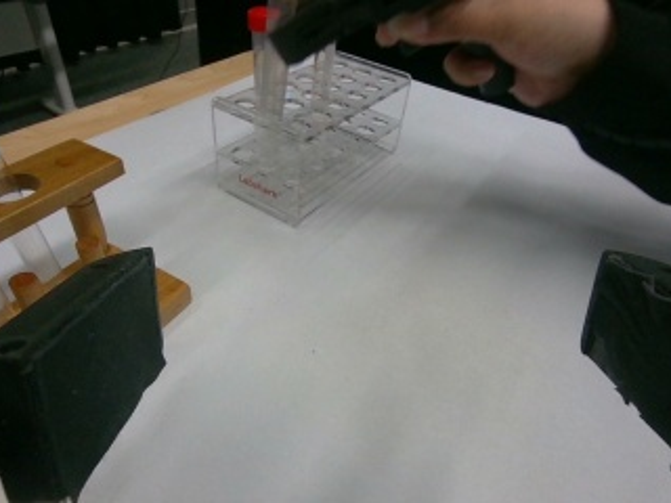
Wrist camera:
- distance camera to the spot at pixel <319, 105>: 33 cm
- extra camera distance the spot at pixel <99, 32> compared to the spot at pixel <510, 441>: 190 cm
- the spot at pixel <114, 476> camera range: 19 cm
